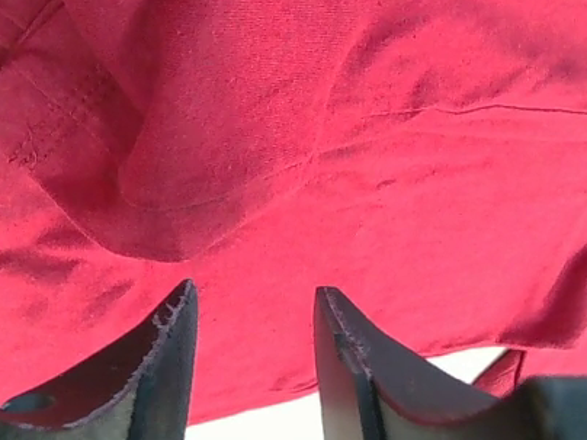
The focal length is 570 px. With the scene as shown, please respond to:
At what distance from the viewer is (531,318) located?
0.371 m

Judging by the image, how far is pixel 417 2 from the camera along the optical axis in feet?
0.656

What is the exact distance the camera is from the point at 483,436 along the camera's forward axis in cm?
4.5

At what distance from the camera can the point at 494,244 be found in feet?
1.039

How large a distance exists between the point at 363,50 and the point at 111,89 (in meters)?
0.086

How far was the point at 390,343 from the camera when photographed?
10.1 centimetres

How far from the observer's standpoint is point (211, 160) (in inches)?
5.72

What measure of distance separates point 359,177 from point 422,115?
39 mm

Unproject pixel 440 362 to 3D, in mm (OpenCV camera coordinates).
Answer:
(94, 91, 366)

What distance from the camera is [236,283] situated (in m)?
0.245

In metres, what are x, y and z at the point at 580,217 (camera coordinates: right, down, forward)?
(0.168, -0.002, 0.339)

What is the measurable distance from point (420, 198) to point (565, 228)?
0.406 feet

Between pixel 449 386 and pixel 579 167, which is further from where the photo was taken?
pixel 579 167

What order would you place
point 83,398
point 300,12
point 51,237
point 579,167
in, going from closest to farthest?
point 83,398, point 300,12, point 51,237, point 579,167

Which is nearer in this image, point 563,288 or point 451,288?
point 451,288

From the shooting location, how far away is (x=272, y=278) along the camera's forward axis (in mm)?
254

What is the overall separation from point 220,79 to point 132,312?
0.401 ft

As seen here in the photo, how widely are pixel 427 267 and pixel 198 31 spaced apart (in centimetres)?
20.9

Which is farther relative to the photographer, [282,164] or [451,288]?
[451,288]

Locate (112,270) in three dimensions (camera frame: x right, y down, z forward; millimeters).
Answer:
(-68, 19, 211)

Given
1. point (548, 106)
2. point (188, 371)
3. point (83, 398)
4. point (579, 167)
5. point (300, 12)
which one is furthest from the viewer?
point (579, 167)

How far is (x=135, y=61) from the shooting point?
0.428 feet

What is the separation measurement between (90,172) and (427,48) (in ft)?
0.415
